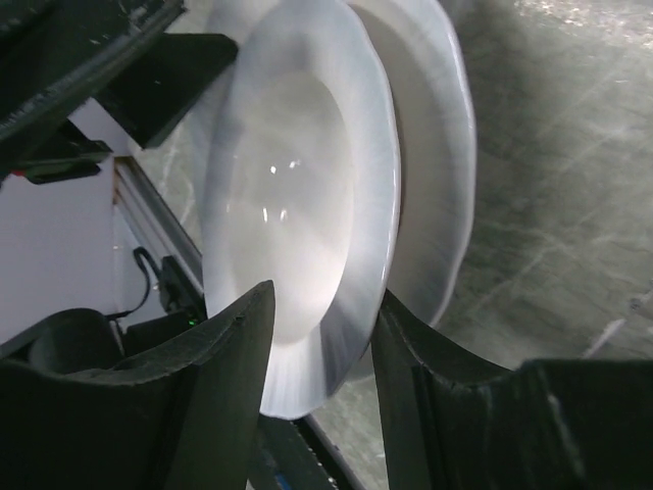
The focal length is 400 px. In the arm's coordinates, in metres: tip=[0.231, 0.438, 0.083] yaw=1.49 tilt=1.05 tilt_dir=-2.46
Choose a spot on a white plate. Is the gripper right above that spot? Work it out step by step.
White plate: at (300, 206)
Where the gripper would land: (429, 264)
Offset right in the image: about -0.051 m
Offset up in the image: about 0.026 m
Image right, in the arm's axes = (cos(yaw), sin(yaw)) = (cos(1.49), sin(1.49)) = (0.081, 0.997)
Image up, in the arm's axes = (-sin(yaw), cos(yaw)) = (-0.997, 0.081)
Move = offset right * image right + offset up * image up = -0.051 * (0.081, 0.997) + 0.026 * (-0.997, 0.081) = (-0.030, -0.049) m
Goal = tip + move = (0.231, 0.438) + (-0.030, -0.049) = (0.201, 0.389) m
Distance to move = sqrt((-0.030)^2 + (-0.049)^2) = 0.057 m
Lined up (within 0.02 m)? 0.057 >= 0.02, so no
